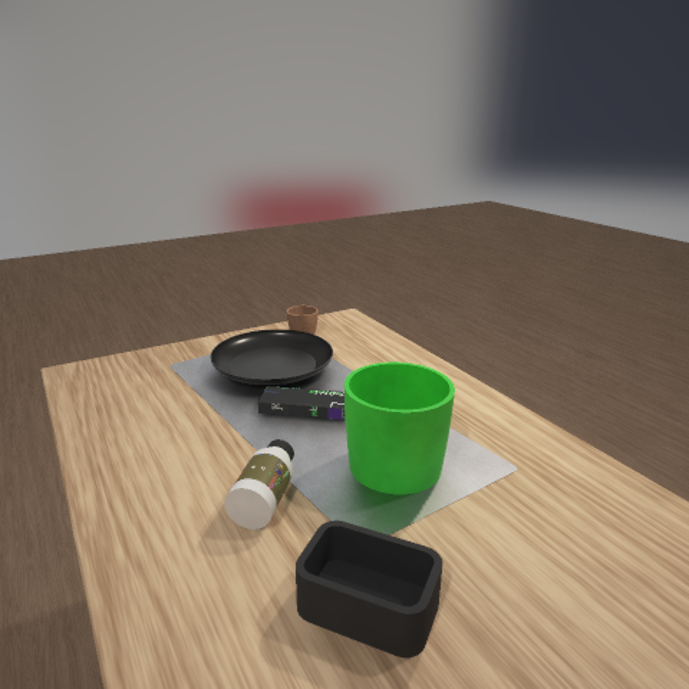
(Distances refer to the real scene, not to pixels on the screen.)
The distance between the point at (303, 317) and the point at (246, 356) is 118 mm.
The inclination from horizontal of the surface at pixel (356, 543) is 90°.
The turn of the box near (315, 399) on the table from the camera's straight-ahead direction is 83°.
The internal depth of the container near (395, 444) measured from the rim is 97 mm.
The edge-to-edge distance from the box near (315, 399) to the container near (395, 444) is 57 mm.
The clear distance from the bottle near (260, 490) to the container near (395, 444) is 58 mm.
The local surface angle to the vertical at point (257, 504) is 1°.
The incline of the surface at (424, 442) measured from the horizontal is 87°.
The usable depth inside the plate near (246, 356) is 20 mm.
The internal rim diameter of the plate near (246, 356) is 179 mm.
